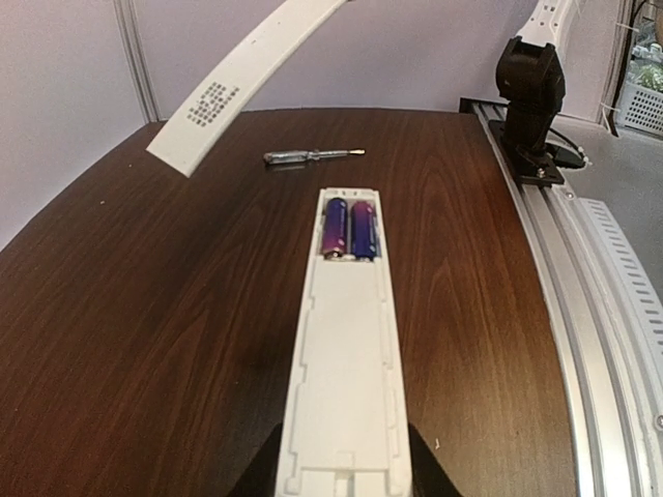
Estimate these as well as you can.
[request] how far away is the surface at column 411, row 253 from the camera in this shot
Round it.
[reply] approx. 30cm
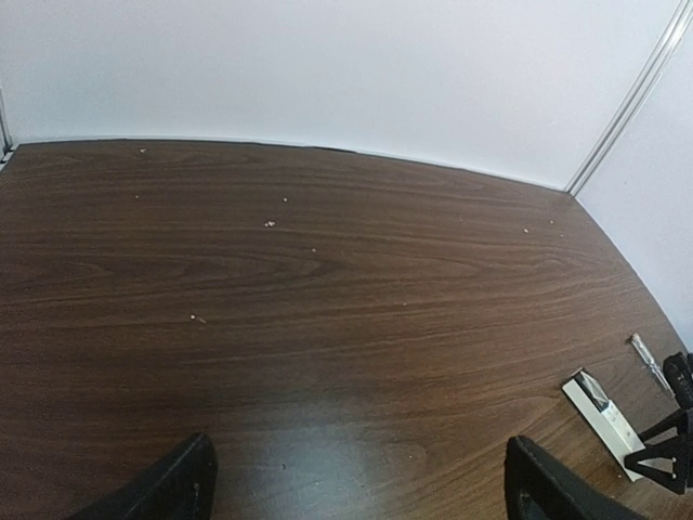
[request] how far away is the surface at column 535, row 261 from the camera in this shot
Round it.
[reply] approx. 50cm
